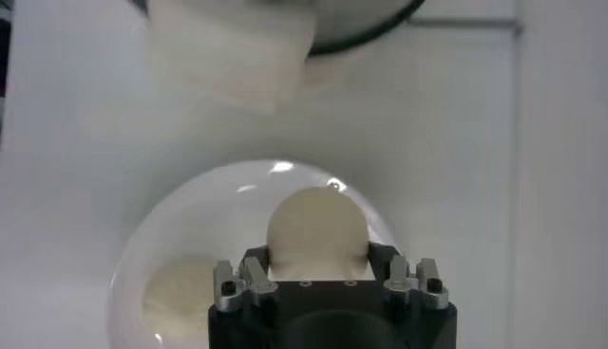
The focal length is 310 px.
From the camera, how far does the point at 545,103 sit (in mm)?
413

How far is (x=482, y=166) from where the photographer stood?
399 mm

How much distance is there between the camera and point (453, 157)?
1.291ft

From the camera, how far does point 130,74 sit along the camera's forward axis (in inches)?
13.18

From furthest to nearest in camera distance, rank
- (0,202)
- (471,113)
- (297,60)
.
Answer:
(471,113)
(0,202)
(297,60)

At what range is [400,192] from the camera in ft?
1.250

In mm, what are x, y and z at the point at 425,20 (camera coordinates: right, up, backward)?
(151, 203, -394)

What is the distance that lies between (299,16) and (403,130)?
10.15 inches

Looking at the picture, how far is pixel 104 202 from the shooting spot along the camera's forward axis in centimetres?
32.5

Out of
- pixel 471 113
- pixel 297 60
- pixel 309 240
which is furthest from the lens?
pixel 471 113

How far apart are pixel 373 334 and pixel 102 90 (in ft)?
1.165

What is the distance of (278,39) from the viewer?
15.9 centimetres

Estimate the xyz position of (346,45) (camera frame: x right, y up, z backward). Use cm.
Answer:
(2.8, 9.5, -22.1)

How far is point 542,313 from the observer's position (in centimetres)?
39.9

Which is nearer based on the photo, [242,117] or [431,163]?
[242,117]

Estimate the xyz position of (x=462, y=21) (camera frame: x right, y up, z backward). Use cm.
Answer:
(20.2, 20.6, -40.1)

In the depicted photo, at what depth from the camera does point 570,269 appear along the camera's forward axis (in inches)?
16.16

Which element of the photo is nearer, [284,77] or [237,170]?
[284,77]

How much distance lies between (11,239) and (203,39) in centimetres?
31.5

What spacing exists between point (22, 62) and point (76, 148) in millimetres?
103

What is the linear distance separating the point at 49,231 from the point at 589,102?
0.677 m

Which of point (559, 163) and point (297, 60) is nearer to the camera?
point (297, 60)

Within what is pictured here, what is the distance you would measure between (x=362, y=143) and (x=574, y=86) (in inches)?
12.31
